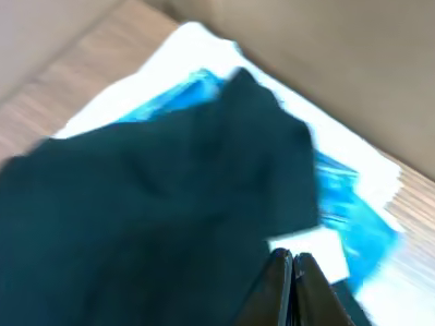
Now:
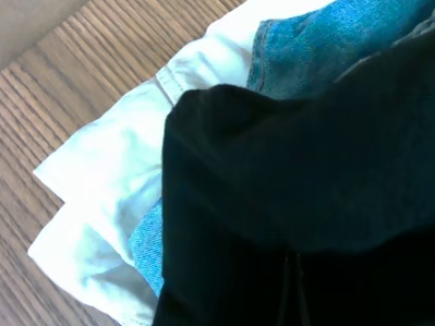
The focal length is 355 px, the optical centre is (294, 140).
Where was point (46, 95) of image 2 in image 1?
out of view
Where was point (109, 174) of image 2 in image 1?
out of view
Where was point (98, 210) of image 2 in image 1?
out of view
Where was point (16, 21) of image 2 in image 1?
out of view
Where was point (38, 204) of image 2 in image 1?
out of view
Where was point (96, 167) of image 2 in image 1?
out of view
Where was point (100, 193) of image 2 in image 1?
out of view
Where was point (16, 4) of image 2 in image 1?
out of view
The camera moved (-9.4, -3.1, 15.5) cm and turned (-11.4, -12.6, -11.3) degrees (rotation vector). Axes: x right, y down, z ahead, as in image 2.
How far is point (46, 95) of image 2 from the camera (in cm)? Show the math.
In image 1: out of view, so can't triangulate
Estimated depth ≈ 19.8 cm
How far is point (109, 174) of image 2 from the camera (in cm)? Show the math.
In image 1: out of view, so can't triangulate
Estimated depth ≈ 14.4 cm
